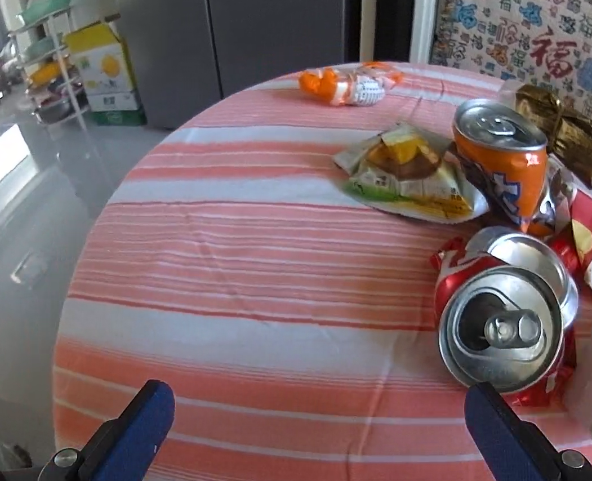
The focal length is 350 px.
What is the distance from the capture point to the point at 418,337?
0.150m

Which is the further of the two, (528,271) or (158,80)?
(158,80)

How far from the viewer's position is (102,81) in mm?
1251

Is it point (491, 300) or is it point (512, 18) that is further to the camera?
point (512, 18)

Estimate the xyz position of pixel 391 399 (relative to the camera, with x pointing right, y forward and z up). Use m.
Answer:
(0.040, 0.131, -0.066)

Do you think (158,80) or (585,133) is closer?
(585,133)

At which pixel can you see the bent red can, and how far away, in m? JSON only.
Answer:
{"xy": [503, 332], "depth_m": 0.113}

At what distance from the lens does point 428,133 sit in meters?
0.181

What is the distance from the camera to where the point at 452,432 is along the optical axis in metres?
0.118

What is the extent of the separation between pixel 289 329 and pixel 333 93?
0.222m

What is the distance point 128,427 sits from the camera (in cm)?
7.7

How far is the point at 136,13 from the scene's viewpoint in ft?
3.008

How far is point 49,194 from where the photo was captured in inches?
51.01

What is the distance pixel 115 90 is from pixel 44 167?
63.1 cm

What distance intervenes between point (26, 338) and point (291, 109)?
1.065 meters

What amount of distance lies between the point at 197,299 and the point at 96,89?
5.248 ft

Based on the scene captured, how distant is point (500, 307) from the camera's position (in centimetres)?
11.8

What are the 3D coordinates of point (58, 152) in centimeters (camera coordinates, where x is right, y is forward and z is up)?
(-125.9, 151.1, 50.8)
